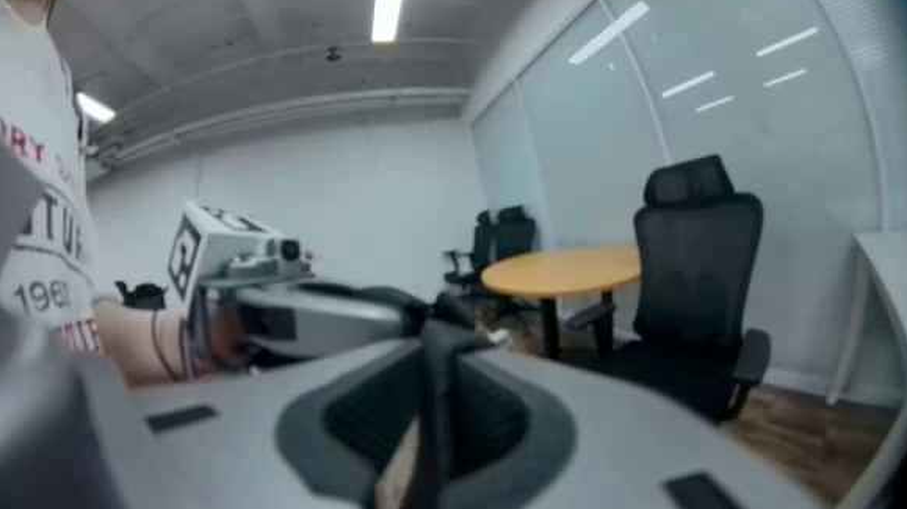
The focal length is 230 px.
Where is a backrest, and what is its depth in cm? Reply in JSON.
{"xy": [516, 232], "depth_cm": 222.8}
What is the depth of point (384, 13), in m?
1.44
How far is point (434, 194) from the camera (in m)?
2.98
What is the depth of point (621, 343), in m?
1.35
